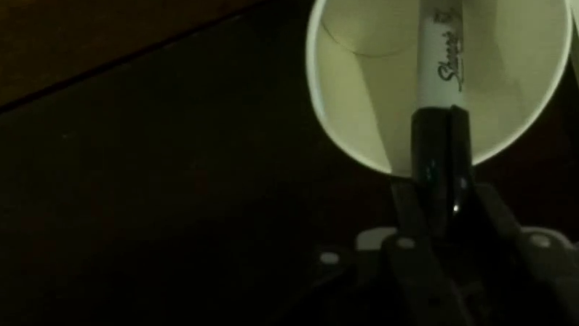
Camera distance of pixel x=65, y=96, in cm? Digits only. 28.7
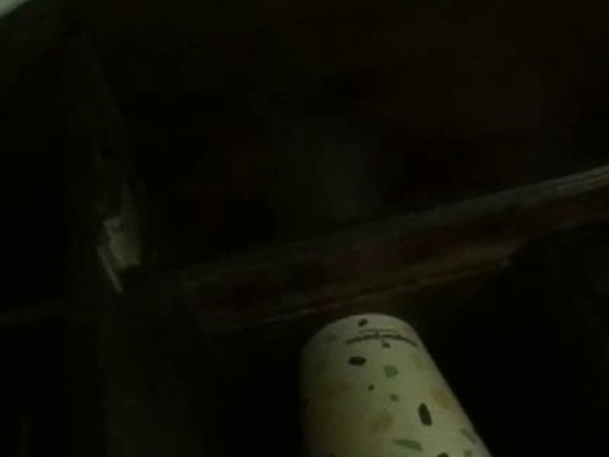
Camera distance of pixel x=559, y=76, in cm? Digits only. 44.3
